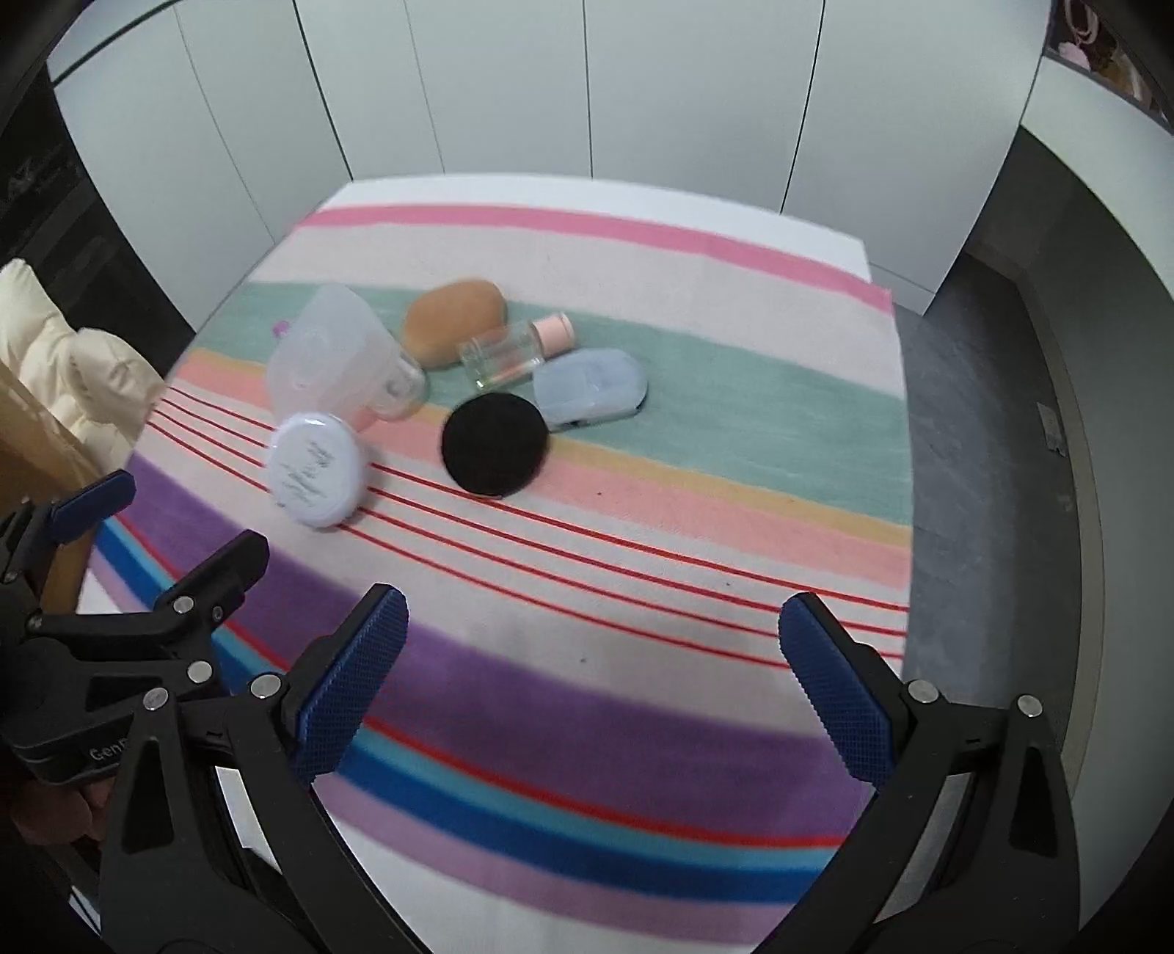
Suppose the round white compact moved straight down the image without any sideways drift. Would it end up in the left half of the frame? yes
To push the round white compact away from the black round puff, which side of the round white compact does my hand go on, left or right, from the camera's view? right
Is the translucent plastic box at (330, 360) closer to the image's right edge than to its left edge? no
